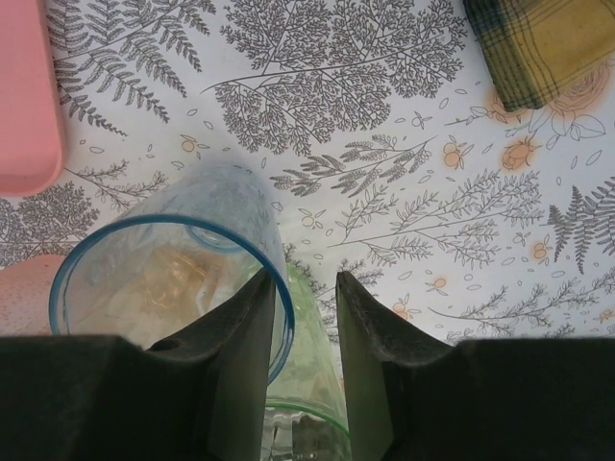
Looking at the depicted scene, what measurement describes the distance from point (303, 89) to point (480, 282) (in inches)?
7.84

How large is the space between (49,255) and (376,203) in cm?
23.4

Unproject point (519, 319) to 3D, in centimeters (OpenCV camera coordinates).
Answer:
(17.5, 7.5, 31.2)

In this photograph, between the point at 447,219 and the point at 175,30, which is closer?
the point at 175,30

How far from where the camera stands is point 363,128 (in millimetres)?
244

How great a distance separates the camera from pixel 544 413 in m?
0.031

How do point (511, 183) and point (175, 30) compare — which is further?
point (511, 183)

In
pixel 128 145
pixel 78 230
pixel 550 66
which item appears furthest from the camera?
pixel 78 230

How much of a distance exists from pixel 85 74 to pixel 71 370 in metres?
0.244

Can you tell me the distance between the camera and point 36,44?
0.213m

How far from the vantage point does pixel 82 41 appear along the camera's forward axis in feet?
0.711

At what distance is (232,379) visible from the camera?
2.65 inches

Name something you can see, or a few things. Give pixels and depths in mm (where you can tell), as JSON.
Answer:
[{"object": "yellow plaid cloth", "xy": [553, 43], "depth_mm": 206}, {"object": "blue tumbler", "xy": [173, 288]}]

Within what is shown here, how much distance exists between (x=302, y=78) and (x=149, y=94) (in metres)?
0.094

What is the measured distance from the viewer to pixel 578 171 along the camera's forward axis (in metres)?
0.263

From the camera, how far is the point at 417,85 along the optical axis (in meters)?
0.236

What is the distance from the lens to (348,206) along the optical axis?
0.265m

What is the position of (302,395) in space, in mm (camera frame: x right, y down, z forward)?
(-3, 70, 159)
